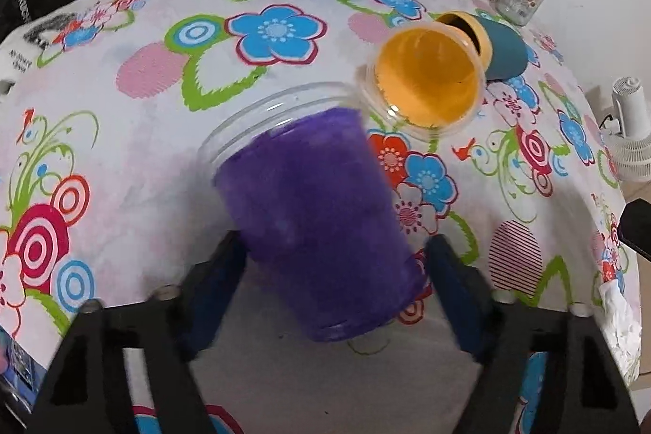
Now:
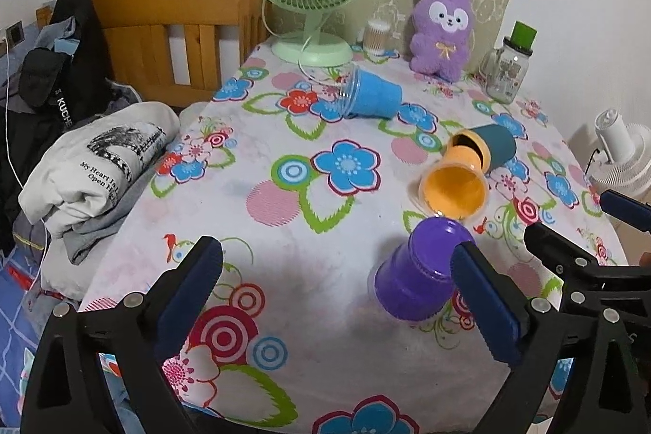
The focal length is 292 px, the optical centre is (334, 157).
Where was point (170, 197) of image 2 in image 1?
[49, 67]
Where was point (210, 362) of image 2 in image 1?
[19, 281]
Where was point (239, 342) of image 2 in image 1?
[47, 260]
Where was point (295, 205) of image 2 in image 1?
[177, 71]
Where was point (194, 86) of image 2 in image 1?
out of view
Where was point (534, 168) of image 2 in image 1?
[546, 100]
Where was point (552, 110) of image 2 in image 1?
[567, 58]
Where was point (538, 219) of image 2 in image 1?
[548, 165]
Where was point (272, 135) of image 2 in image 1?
out of view
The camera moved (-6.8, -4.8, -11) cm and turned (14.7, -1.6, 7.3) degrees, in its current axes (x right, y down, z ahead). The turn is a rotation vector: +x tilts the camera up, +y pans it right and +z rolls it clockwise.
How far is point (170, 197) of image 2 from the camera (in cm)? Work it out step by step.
Match in image 1: (49, 67)
Lens distortion: too large to triangulate
Depth by eye ≈ 27.5 cm
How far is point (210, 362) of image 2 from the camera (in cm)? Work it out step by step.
Match in image 1: (19, 281)
Lens distortion: too large to triangulate
Depth by eye ≈ 16.7 cm
